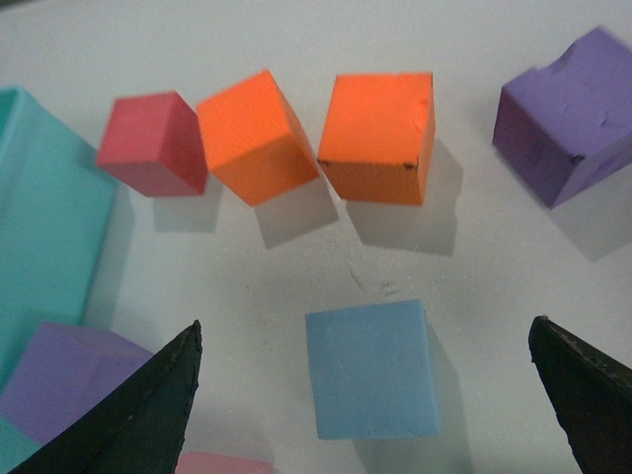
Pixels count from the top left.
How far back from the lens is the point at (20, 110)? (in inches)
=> Somewhere near 11.1 inches.
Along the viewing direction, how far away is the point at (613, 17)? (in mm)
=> Maybe 268 millimetres.
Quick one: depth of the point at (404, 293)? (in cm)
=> It's 25.8 centimetres away.
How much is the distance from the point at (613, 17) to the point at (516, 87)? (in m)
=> Just about 0.132 metres.
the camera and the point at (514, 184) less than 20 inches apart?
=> Yes.
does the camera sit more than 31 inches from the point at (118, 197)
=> No.
